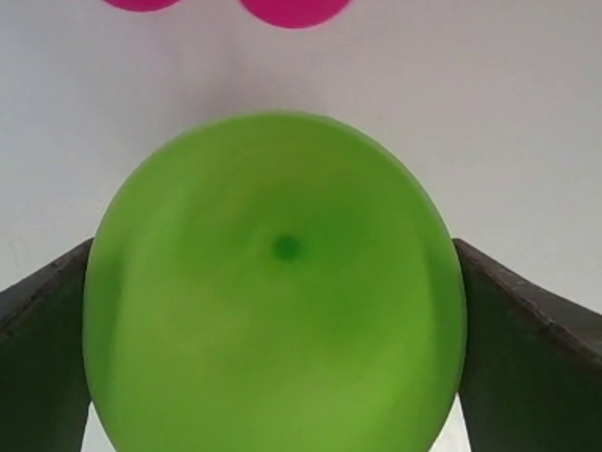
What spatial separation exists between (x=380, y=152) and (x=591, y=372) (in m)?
0.058

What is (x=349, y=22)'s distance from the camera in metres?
0.328

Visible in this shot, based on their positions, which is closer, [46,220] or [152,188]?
[152,188]

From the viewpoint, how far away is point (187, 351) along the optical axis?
0.394 ft

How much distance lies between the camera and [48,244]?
1.076 ft

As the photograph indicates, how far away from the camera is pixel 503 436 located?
0.362ft

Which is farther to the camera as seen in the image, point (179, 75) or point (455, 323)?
point (179, 75)

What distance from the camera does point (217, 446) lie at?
0.123 m

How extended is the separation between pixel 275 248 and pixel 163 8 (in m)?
0.251

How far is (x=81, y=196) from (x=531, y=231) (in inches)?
9.52

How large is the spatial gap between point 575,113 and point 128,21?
24.8 centimetres

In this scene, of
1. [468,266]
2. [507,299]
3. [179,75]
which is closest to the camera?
[507,299]

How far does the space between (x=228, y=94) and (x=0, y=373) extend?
0.838 feet

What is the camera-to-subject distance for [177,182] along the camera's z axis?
12.0cm

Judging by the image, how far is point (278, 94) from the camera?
1.076 ft

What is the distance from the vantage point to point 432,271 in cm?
12.2

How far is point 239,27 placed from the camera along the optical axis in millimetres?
327

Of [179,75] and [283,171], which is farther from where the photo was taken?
[179,75]

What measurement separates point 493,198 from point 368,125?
0.077 metres

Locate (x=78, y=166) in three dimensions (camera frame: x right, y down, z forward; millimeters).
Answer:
(-121, -32, 327)

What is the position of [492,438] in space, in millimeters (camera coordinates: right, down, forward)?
(35, 39, 116)

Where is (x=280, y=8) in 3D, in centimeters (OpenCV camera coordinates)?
(-1.1, -11.8, 32.5)

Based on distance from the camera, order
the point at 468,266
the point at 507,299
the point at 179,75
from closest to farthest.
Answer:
the point at 507,299
the point at 468,266
the point at 179,75
